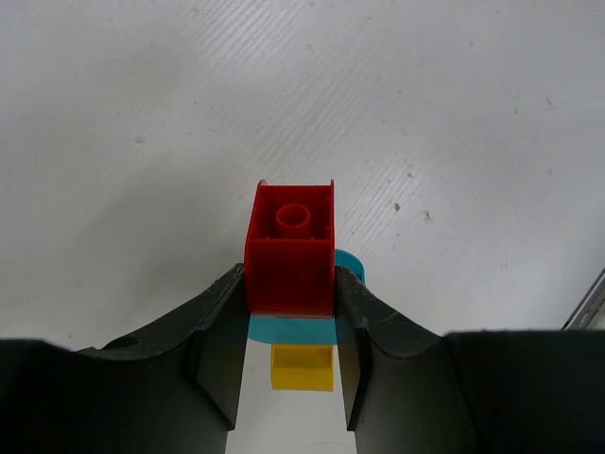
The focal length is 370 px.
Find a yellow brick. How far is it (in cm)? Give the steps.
Pixel: (301, 368)
Edge pixels: (271, 367), (332, 368)
Size in pixels = sqrt((332 - 271)**2 + (368 - 367)**2) = 61 px
Physical size ~ 3.1 cm
Distance = focal length * physical size / size in pixels = 370 * 3.1 / 61 = 18.8 cm
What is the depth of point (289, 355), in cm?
18.5
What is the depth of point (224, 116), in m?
0.221
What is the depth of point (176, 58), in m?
0.209
